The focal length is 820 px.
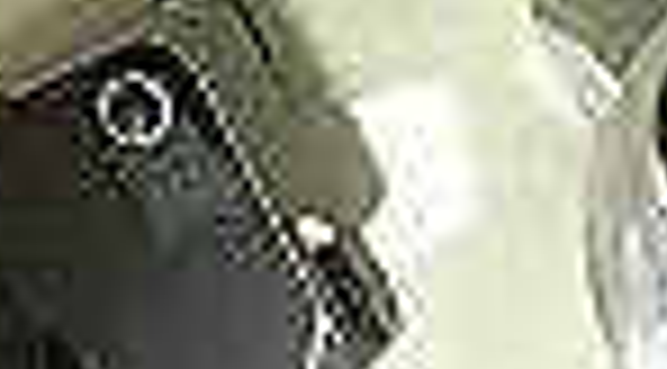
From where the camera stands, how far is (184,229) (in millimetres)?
597

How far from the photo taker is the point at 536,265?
2.888ft

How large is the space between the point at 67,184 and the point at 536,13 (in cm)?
45.3

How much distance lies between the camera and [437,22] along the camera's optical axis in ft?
2.694

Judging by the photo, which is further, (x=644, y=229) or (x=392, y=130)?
(x=392, y=130)

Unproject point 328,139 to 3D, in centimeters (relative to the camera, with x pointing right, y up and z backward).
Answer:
(-0.7, 4.7, -85.6)

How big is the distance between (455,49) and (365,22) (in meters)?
0.091

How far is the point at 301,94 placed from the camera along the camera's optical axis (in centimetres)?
84.5

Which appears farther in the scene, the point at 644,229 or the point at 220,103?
the point at 220,103

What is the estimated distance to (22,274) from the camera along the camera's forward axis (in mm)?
625

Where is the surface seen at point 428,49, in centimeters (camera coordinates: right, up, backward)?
(9.1, 13.5, -82.8)

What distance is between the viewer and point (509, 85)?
83.3 cm

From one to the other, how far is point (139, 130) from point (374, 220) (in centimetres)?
35.4

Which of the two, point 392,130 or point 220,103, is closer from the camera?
point 220,103

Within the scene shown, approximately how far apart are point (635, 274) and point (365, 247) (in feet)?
1.279

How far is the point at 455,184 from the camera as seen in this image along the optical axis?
2.836 ft

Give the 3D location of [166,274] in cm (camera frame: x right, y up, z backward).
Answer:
(-12.5, -6.8, -60.6)

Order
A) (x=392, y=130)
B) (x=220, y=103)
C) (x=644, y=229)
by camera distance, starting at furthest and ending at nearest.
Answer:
(x=392, y=130) > (x=220, y=103) > (x=644, y=229)

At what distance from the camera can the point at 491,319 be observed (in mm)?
901

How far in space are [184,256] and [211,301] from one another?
0.038 metres

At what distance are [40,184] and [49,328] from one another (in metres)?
0.117

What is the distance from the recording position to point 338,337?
60.2 centimetres

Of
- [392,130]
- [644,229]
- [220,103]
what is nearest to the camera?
[644,229]
